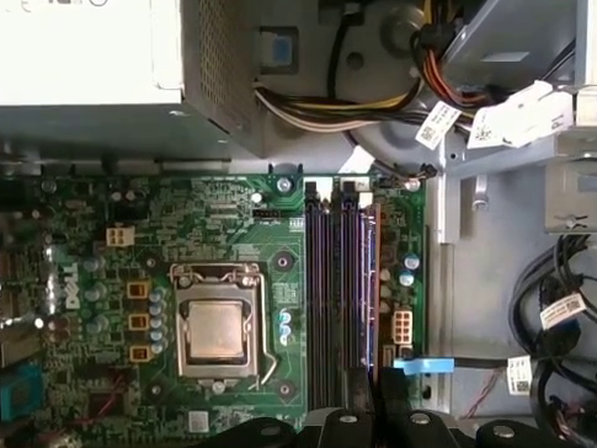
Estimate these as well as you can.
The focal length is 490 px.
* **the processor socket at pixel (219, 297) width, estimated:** 4.9cm
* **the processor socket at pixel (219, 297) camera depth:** 27.5cm
